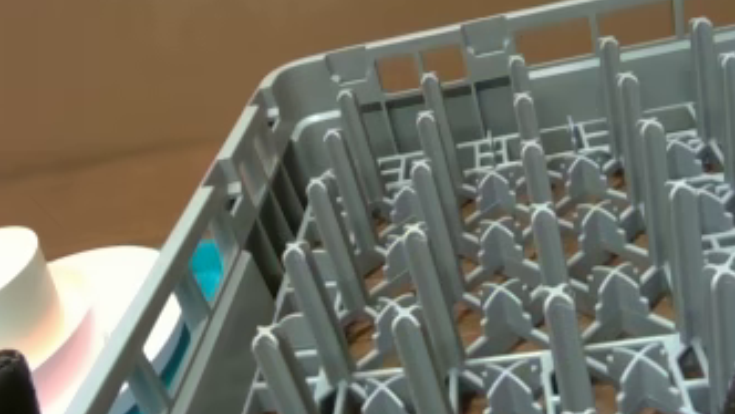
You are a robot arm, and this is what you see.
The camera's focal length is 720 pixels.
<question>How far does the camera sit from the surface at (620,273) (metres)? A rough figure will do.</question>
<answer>~0.33 metres</answer>
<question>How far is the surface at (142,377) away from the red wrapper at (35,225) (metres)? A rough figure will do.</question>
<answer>Red wrapper not found</answer>
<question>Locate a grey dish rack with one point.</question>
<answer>(674,244)</answer>
